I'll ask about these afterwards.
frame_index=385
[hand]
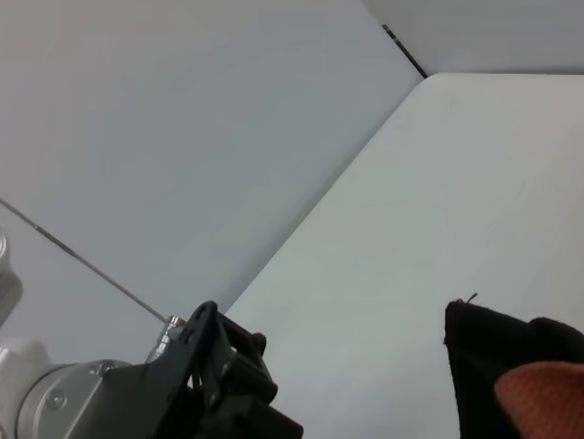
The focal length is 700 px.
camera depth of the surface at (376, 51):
81.0 centimetres
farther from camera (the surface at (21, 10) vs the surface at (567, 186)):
the surface at (21, 10)
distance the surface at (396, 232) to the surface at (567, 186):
16.7 centimetres
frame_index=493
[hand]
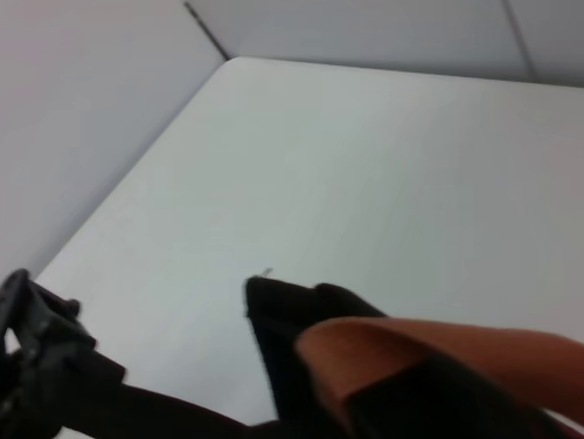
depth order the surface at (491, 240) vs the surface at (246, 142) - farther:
the surface at (246, 142)
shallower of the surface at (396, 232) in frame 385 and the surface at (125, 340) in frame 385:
the surface at (396, 232) in frame 385
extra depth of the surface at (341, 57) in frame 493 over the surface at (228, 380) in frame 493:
18.2 centimetres
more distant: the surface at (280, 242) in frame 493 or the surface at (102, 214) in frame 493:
the surface at (102, 214) in frame 493
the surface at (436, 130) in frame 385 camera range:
71.6 centimetres
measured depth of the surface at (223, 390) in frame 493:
49.4 centimetres
